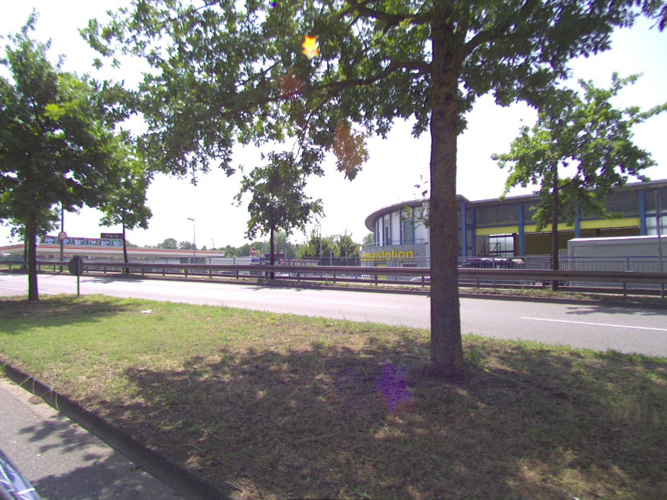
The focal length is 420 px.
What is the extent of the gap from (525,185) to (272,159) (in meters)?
10.8

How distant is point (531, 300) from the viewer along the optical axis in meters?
12.3

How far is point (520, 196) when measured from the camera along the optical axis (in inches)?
1043

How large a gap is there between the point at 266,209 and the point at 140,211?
11.0 m

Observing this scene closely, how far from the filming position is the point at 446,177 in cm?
433

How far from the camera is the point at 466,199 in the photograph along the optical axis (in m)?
27.7

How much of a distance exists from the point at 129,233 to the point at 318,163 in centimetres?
2440

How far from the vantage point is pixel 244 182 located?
66.5ft

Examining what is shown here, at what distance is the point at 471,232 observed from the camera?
95.3 ft

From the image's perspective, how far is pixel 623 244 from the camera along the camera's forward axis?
14.7 m

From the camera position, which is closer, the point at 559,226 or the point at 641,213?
the point at 641,213

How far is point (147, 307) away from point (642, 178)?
14138 millimetres

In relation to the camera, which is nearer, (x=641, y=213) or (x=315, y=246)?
(x=641, y=213)

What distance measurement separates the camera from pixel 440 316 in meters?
9.56

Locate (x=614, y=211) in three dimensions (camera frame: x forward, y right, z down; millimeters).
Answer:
(13001, 8605, -1144)

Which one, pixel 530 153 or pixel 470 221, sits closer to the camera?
pixel 530 153

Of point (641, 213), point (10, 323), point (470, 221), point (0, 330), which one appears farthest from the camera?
point (470, 221)

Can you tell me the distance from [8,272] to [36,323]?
2984cm

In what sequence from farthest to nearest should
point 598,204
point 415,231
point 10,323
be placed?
point 415,231
point 598,204
point 10,323

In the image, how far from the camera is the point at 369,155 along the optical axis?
21.4 feet

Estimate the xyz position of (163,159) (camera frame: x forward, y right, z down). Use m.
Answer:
(5.20, -2.15, -1.11)

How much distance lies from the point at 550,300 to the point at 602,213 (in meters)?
3.50

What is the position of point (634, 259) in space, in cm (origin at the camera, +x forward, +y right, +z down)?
(1449, 1024, 32)
